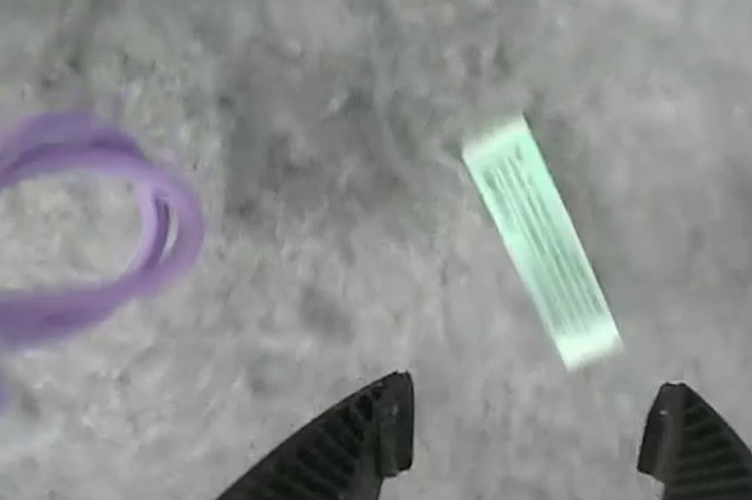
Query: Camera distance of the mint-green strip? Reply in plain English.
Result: Around 16.5 cm.
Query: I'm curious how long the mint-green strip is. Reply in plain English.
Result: I make the mint-green strip about 6.8 cm.
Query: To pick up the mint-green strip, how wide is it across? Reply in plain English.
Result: About 1.8 cm across.
